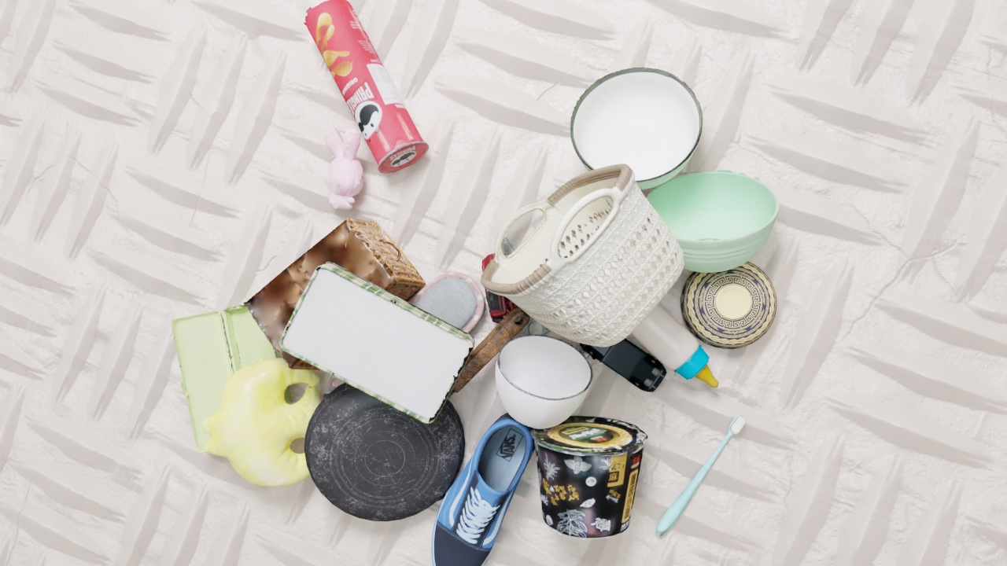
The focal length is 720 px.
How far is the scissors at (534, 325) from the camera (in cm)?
92.6
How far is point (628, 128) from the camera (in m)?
0.840
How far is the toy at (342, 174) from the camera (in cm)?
95.8
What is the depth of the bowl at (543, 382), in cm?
86.4
